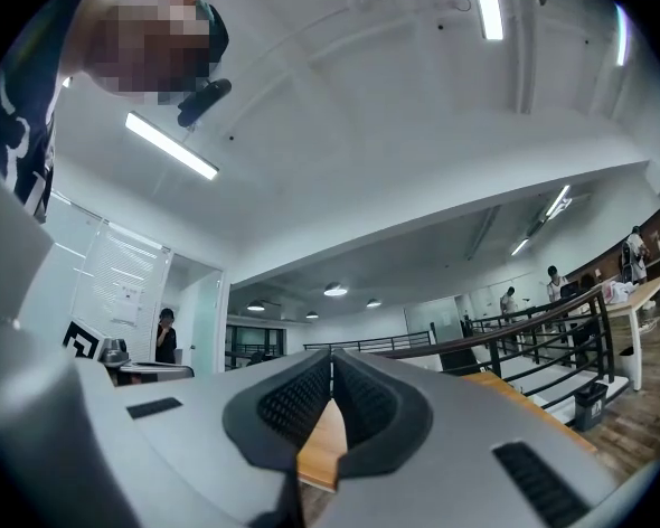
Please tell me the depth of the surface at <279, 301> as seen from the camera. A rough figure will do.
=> 6.30 meters.
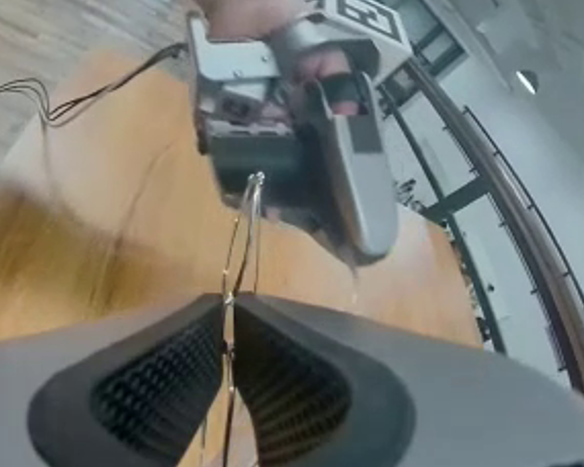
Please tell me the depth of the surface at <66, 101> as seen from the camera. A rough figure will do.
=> 0.28 meters.
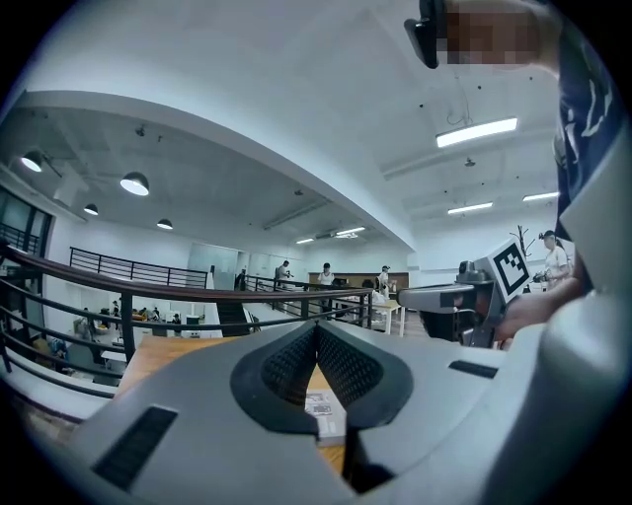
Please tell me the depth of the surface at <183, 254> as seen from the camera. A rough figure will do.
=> 4.48 meters.
